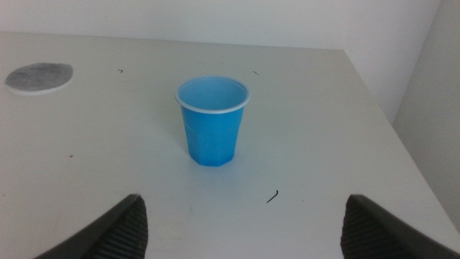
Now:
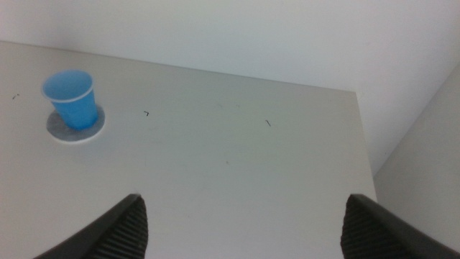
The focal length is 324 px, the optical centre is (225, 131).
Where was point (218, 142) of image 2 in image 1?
hidden
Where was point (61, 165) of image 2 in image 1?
[12, 107]
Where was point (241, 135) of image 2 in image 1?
hidden
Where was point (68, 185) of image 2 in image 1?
[18, 121]
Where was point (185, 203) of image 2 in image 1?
[159, 130]
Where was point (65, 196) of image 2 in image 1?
[12, 129]
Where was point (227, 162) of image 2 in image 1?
hidden
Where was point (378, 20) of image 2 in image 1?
out of view
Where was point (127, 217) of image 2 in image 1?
on the gripper
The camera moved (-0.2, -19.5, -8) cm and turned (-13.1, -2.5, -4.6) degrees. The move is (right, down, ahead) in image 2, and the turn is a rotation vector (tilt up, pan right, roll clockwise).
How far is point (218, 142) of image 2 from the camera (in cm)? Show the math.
Same point in image 1: hidden, so can't triangulate
Depth by eye ≈ 53.0 cm
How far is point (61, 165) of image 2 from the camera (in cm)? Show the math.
Same point in image 1: (12, 107)
Lens distortion: small
With the camera's turn undone = (12, 107) rotated by (13.1, 2.5, 4.6) degrees = (27, 14)
Disparity in y = 14 - 165 = -151 px
Pixels from centre = 14 - 131 = -117 px
Depth = (focal length * move down - pixels from centre * move ahead) / disparity = (324 * (-19.5) - (-117) * (-8)) / (-151) = (-6318 - 936) / (-151) = -7254 / (-151) = 48.0 cm
